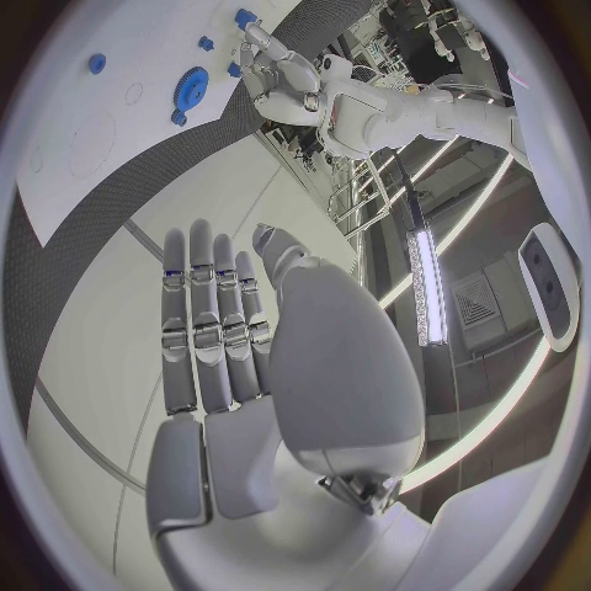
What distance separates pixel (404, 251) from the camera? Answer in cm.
Roughly 220 centimetres.
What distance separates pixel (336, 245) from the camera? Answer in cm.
Roughly 146 centimetres.
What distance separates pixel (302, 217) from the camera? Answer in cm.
Roughly 137 centimetres.
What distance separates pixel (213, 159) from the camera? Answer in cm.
Roughly 98 centimetres.
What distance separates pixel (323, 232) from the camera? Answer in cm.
Roughly 142 centimetres.
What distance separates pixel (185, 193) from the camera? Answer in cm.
Roughly 91 centimetres.
